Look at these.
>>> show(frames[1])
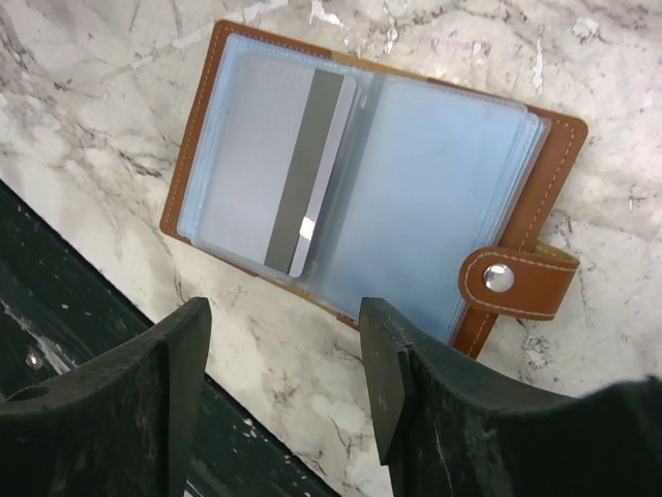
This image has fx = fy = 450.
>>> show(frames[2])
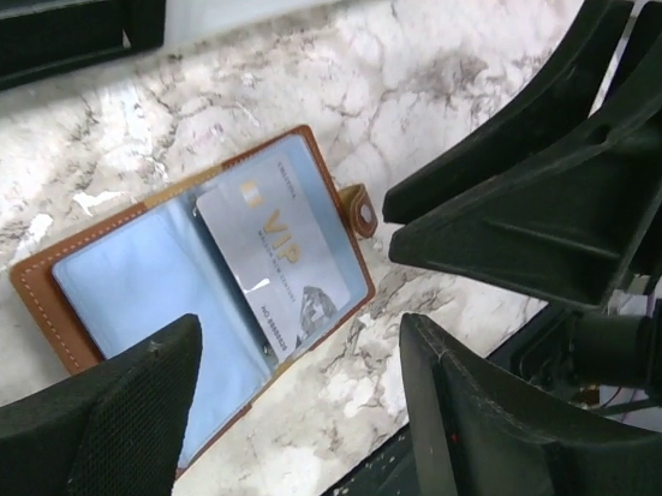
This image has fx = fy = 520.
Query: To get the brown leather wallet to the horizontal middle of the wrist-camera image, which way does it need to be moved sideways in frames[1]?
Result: left
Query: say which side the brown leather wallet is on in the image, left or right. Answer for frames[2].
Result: left
